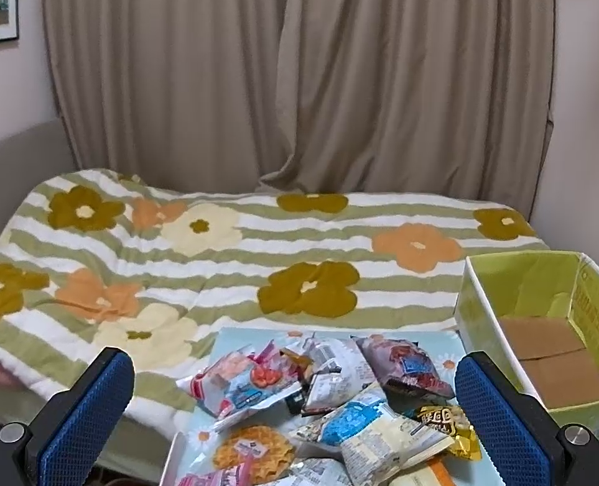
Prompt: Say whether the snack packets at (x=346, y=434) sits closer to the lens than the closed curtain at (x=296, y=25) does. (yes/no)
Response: yes

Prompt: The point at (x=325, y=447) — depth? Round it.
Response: 37 cm

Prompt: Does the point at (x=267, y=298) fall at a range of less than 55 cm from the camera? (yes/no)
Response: no

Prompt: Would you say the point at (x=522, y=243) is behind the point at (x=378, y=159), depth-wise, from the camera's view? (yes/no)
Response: no

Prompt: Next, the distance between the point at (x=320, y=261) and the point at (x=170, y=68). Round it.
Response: 103 cm

